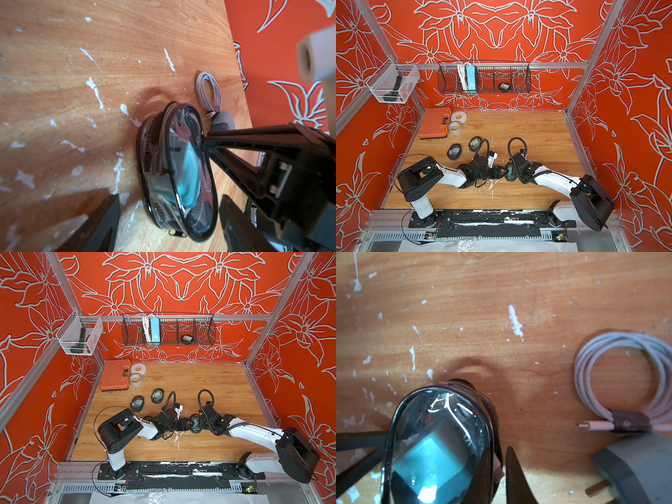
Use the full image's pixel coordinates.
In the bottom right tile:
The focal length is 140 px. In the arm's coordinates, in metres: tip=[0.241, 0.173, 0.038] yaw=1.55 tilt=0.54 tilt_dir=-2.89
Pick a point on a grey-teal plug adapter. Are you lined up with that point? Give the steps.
Grey-teal plug adapter: pixel (651, 466)
Going straight down, the gripper lands at: (500, 454)
Error right in the picture ≈ 0.090 m
Error up in the picture ≈ 0.001 m
Picture right, in the arm's axes = (cos(yaw), sin(yaw)) = (cos(1.55), sin(1.55)) = (0.021, 1.000)
Picture up, in the arm's axes = (-sin(yaw), cos(yaw)) = (-1.000, 0.021)
Move = error right × picture right + error up × picture up = 0.090 × (0.021, 1.000) + 0.001 × (-1.000, 0.021) = (0.001, 0.090) m
Target = tip + move = (0.241, 0.173) + (0.001, 0.090) = (0.242, 0.263) m
Length of the move = √(0.001² + 0.090²) = 0.090 m
Lined up (within 0.02 m)? 0.090 ≥ 0.02, so no
